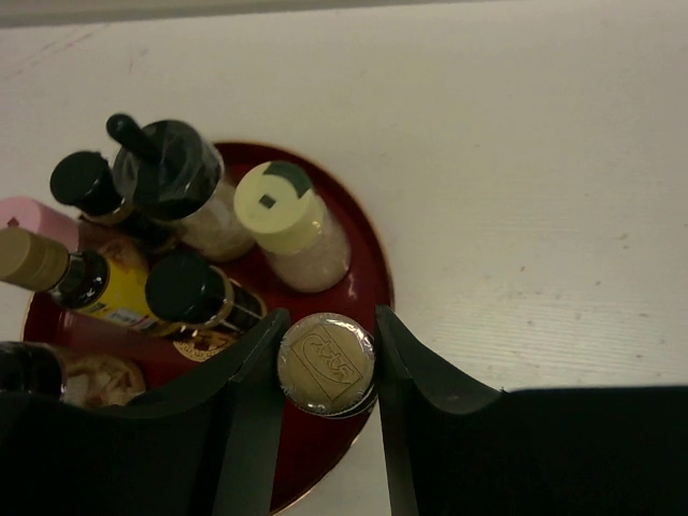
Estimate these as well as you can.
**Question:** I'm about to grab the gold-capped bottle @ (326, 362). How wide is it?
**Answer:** 0.027m

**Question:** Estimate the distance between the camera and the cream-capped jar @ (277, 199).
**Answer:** 0.241m

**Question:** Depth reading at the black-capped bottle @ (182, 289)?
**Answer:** 0.234m

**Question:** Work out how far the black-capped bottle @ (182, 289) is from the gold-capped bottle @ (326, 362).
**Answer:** 0.147m

